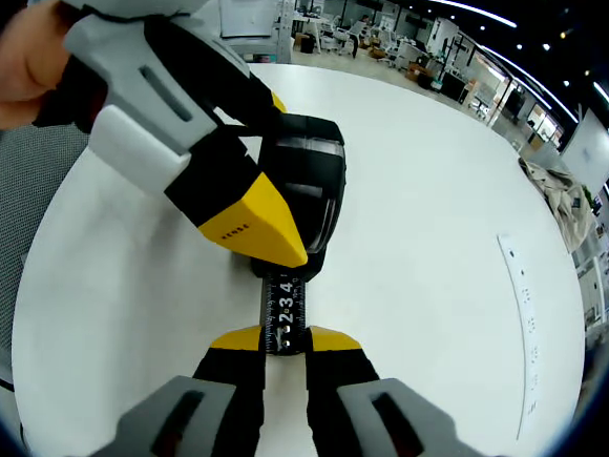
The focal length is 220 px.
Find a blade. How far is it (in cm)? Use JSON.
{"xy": [286, 304], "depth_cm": 11.6}
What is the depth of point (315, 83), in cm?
35.4
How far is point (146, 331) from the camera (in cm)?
11.3
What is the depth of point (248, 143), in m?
0.226
